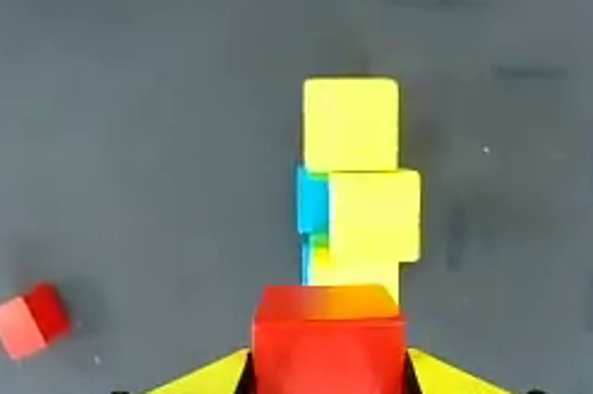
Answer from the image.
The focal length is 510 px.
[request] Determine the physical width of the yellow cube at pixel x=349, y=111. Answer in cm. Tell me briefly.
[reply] About 3.0 centimeters across.
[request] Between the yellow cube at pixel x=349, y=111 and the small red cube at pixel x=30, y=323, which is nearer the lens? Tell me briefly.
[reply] The yellow cube is closer to the camera.
